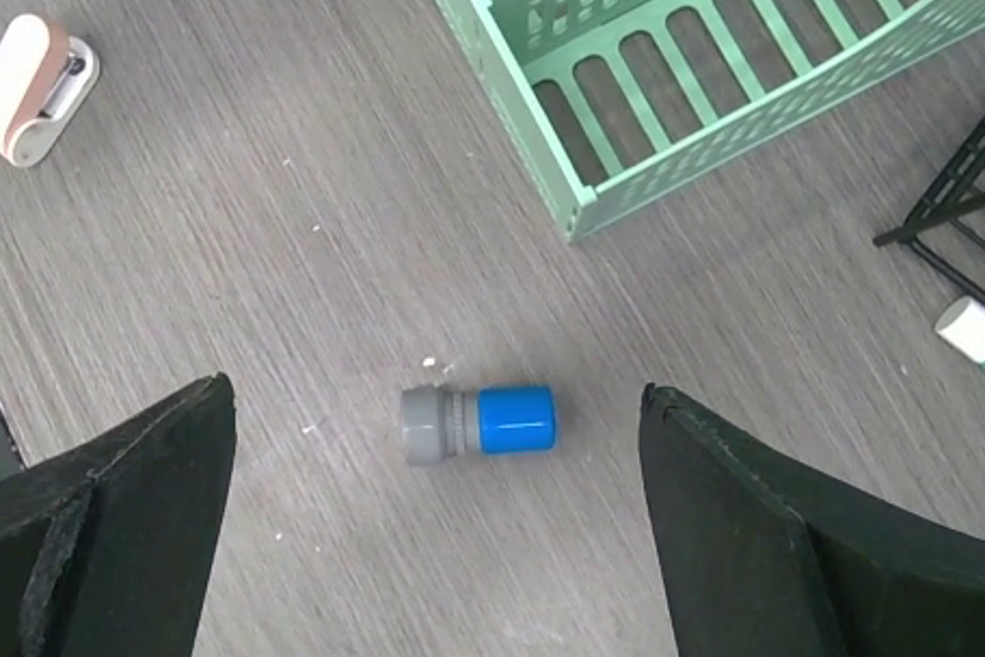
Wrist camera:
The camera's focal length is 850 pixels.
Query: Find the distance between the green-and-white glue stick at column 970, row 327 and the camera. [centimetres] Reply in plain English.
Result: 34.4 centimetres from the camera.
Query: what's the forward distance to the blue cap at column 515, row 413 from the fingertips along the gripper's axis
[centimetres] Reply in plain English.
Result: Around 10.7 centimetres forward.
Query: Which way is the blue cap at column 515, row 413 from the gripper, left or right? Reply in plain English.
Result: Right, no doubt.
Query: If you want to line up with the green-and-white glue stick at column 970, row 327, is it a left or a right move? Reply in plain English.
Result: right
